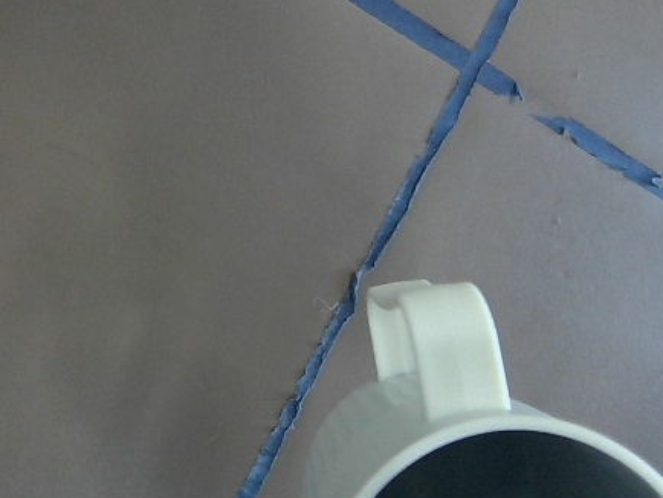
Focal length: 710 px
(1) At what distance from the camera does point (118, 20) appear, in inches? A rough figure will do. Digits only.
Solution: 11
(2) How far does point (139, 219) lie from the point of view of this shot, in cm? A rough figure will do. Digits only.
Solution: 29
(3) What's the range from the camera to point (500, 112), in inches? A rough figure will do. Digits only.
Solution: 13
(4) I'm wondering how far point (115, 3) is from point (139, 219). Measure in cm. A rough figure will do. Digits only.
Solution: 9
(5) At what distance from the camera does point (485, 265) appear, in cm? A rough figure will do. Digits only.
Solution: 35
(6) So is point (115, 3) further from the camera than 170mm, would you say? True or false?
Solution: True
